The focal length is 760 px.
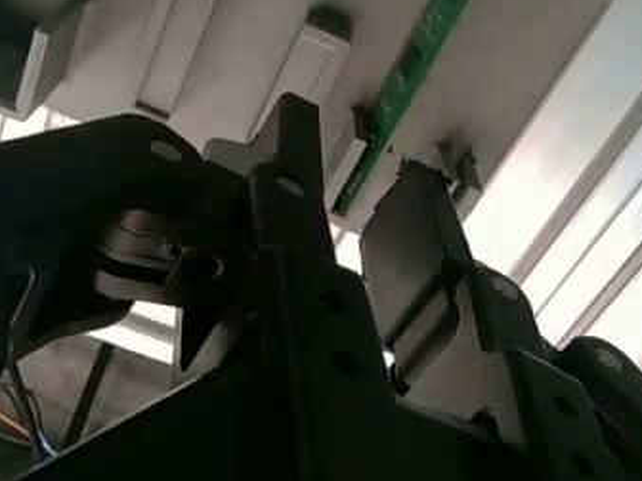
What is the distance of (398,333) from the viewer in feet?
0.438

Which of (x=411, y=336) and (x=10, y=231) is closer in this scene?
(x=10, y=231)

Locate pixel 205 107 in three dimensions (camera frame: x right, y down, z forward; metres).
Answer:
(-0.042, -0.049, 0.275)

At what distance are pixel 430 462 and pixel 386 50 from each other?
0.200m

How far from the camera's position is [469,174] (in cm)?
27.5

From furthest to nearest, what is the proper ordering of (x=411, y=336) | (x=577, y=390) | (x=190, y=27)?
(x=190, y=27), (x=411, y=336), (x=577, y=390)

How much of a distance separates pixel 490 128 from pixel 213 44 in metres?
0.106

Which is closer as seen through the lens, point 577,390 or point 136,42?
point 577,390

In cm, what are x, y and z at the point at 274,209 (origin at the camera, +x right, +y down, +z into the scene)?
(-0.7, -0.5, 11.2)

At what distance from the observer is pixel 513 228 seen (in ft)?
1.027

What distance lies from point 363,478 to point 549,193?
0.251 m

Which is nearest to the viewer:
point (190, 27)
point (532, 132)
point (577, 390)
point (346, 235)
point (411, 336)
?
point (577, 390)

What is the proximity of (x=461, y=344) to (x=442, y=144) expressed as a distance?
6.99 inches

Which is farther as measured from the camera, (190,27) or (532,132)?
(532,132)

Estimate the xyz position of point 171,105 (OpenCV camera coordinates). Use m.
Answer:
(-0.054, -0.048, 0.269)

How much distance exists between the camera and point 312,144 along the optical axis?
139mm

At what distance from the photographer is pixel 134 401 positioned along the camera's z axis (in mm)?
1507

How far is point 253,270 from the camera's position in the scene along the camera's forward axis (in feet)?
0.329

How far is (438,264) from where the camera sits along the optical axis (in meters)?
0.131

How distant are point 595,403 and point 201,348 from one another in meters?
0.060

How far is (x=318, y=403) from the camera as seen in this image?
7.7 centimetres

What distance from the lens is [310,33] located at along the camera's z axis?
0.250 m
